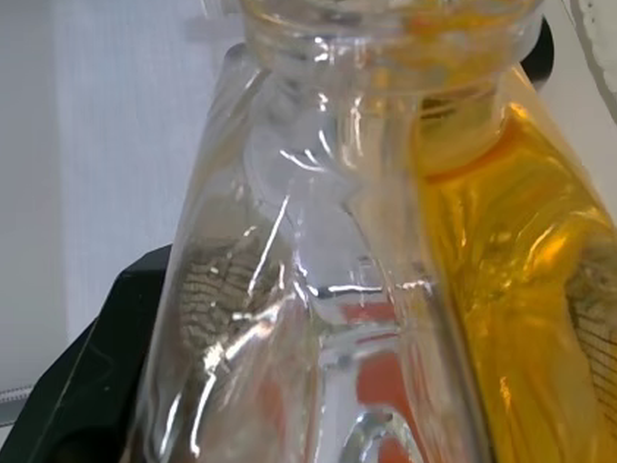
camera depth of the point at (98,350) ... 6.6 cm
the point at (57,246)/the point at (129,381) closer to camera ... The point at (129,381)
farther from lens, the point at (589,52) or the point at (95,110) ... The point at (95,110)
